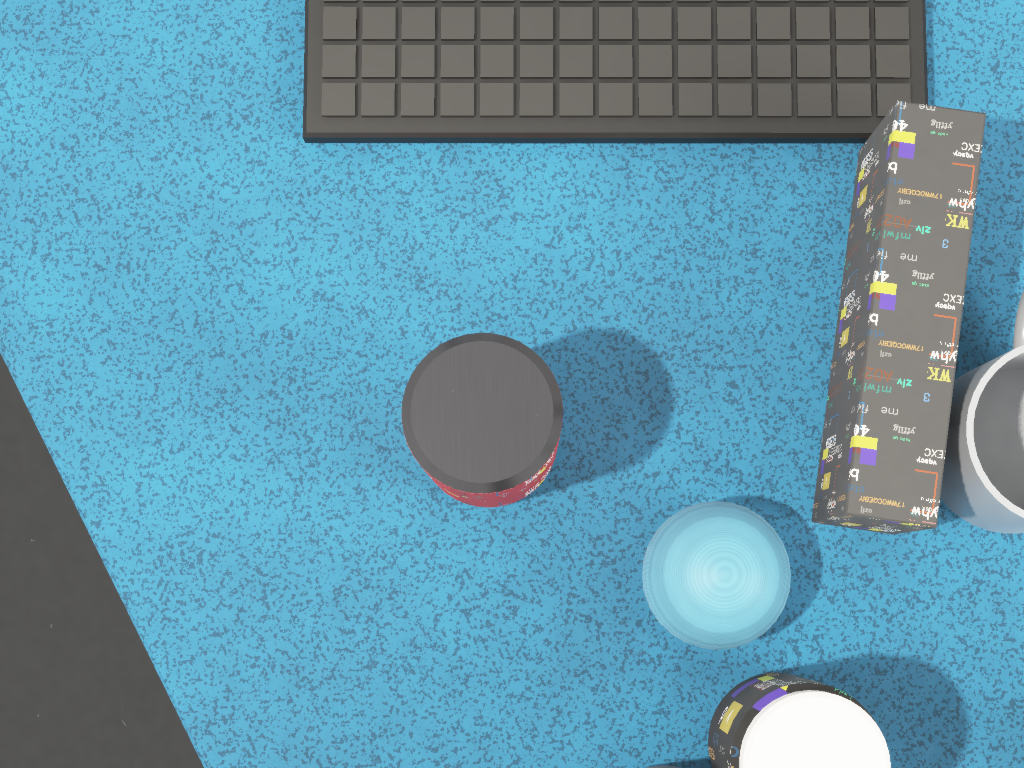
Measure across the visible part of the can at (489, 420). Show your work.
True size: about 6.5 cm
Edge pixels: (403, 399), (559, 438)
Size in pixels = sqrt((559 - 403)^2 + (438 - 399)^2) = 161 px
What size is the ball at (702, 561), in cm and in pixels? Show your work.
True size: about 6.5 cm
Edge pixels: (664, 523), (768, 627)
Size in pixels = sqrt((768 - 664)^2 + (627 - 523)^2) = 147 px
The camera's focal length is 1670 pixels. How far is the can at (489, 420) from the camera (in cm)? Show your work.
Distance from the camera = focal length * true size / size in pixels = 1670 * 6.5 / 161 = 67.4 cm
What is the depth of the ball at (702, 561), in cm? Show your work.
Distance from the camera = focal length * true size / size in pixels = 1670 * 6.5 / 147 = 73.8 cm
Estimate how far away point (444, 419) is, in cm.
67.6
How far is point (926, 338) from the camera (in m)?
0.715
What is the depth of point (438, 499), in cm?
79.4
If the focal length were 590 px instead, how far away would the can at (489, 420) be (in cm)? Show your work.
Distance from the camera = focal length * true size / size in pixels = 590 * 6.5 / 161 = 23.8 cm
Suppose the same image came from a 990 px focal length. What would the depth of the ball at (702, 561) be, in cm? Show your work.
Distance from the camera = focal length * true size / size in pixels = 990 * 6.5 / 147 = 43.8 cm
